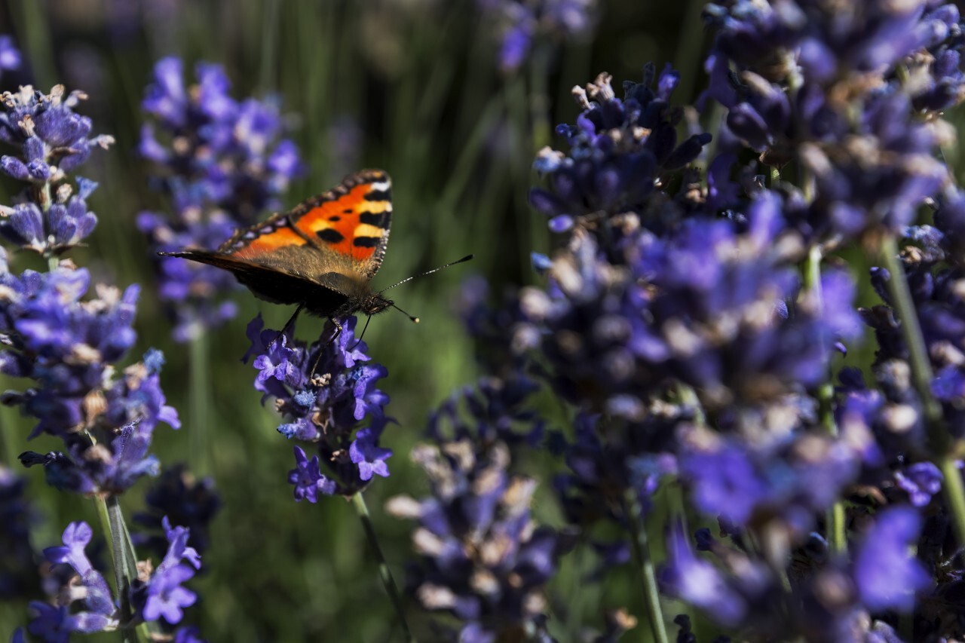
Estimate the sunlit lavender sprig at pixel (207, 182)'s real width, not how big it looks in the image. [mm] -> 25 millimetres
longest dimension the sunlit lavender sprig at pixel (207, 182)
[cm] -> Probably 5.1 centimetres.
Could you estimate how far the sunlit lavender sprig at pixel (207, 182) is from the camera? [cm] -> The depth is 24.5 centimetres.
